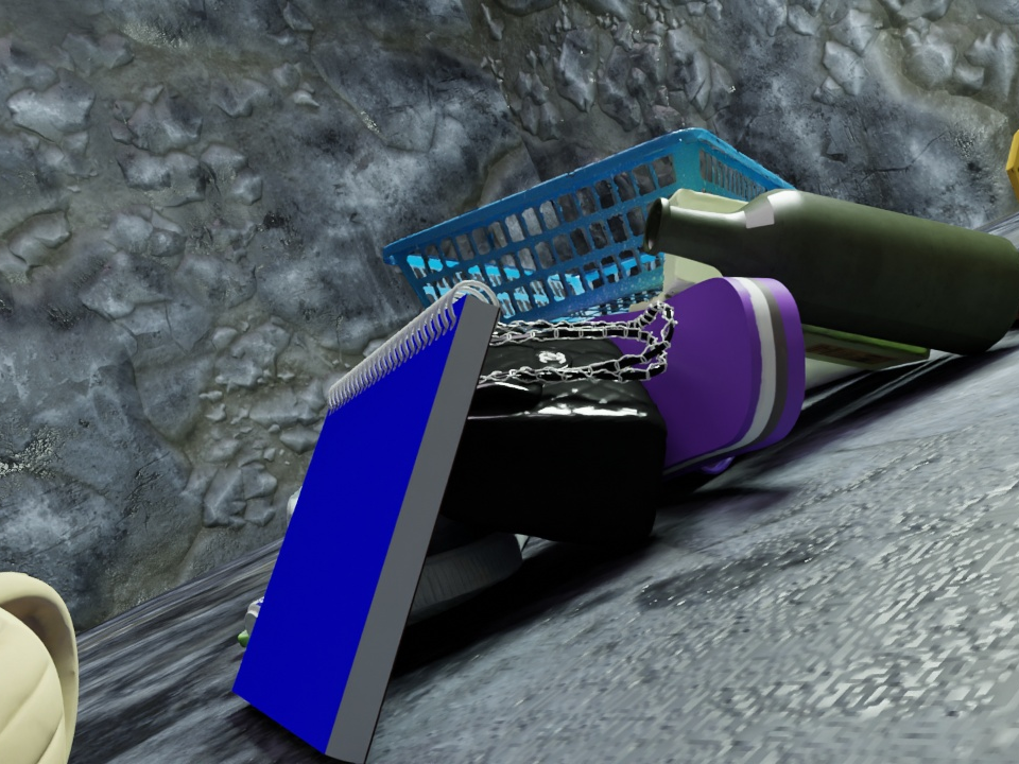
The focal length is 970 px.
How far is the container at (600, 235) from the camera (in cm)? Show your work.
Edge pixels: (423, 303), (765, 168)
True size across the line of sight ≈ 30.7 cm
Size in the image = sqrt((765 - 423)^2 + (303 - 168)^2) = 368 px
Distance = focal length * true size / size in the image = 970 * 30.7 / 368 = 80.9 cm
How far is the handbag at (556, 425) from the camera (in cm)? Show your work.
Edge pixels: (556, 322), (556, 542)
True size across the line of sight ≈ 11.2 cm
Size in the image = 542 - 322 = 220 px
Distance = focal length * true size / size in the image = 970 * 11.2 / 220 = 49.4 cm
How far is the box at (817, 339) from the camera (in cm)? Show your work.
Edge pixels: (657, 201), (928, 356)
True size across the line of sight ≈ 19.9 cm
Size in the image = sqrt((928 - 657)^2 + (356 - 201)^2) = 312 px
Distance = focal length * true size / size in the image = 970 * 19.9 / 312 = 61.9 cm
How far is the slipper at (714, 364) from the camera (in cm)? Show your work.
Edge pixels: (710, 279), (710, 468)
True size across the line of sight ≈ 11.0 cm
Size in the image = 468 - 279 = 189 px
Distance = focal length * true size / size in the image = 970 * 11.0 / 189 = 56.5 cm
